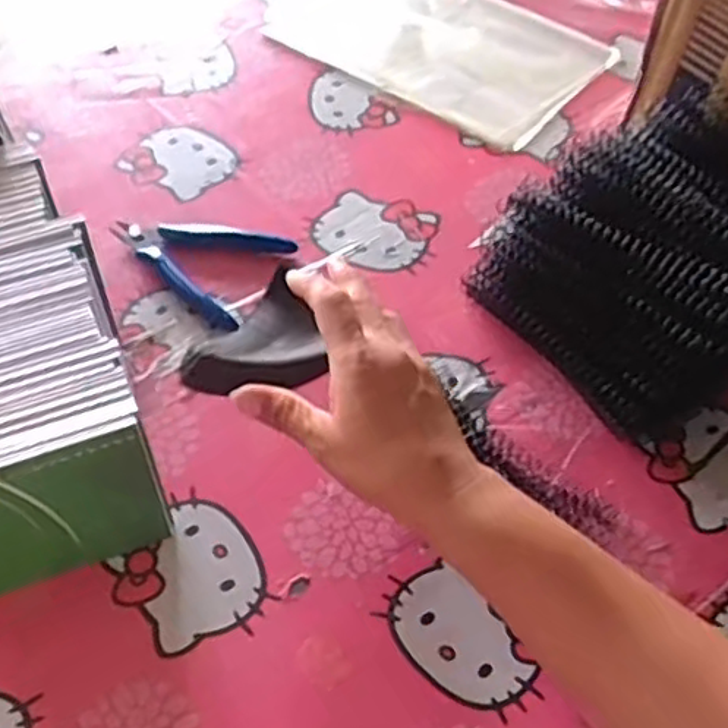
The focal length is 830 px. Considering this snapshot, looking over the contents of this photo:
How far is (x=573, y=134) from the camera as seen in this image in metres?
0.677

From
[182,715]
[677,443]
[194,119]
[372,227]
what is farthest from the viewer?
[194,119]

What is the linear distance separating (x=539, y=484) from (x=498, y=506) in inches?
3.61

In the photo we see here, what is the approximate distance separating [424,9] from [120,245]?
1.209 feet

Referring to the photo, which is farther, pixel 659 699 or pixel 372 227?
pixel 372 227

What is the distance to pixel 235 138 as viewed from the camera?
652mm

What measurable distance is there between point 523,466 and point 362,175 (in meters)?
0.273

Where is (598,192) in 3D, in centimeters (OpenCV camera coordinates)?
(13.9, -10.0, 51.1)

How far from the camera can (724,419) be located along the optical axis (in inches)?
19.90

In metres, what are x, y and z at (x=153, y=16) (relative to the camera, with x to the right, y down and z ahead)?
(-0.182, -0.295, 0.739)

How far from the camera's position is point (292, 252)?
0.574 m

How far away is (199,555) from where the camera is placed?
433 millimetres

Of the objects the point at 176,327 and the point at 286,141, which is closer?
the point at 176,327

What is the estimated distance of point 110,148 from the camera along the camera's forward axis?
2.084ft

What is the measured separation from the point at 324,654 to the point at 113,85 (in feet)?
1.622

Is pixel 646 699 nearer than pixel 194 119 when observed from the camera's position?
Yes

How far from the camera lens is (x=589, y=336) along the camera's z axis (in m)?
0.498

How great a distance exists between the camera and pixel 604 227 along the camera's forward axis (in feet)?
1.623

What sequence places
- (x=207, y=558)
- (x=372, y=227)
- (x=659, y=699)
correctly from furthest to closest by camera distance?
(x=372, y=227)
(x=207, y=558)
(x=659, y=699)

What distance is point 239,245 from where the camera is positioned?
1.881ft

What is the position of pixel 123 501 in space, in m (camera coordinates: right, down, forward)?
(-0.129, 0.075, 0.435)

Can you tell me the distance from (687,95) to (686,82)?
0.018 meters

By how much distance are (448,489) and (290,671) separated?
125 mm
